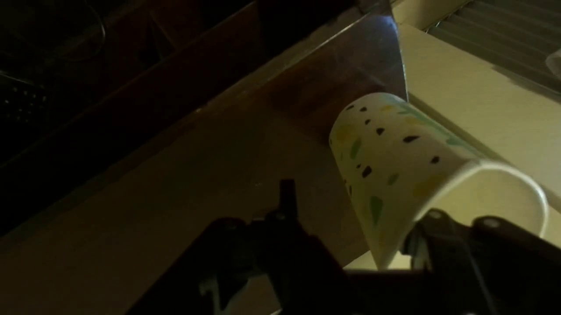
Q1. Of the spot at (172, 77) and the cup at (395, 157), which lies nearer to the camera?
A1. the cup at (395, 157)

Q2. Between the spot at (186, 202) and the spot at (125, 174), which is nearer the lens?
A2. the spot at (125, 174)

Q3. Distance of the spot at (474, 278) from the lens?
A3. 3.3 inches

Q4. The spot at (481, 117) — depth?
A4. 16.8 inches

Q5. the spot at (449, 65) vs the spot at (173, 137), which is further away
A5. the spot at (449, 65)

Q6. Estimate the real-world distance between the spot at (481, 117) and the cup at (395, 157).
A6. 13.8 inches

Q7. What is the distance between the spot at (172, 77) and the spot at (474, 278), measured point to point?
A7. 10.0 inches

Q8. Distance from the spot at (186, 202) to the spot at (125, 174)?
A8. 1.7 inches

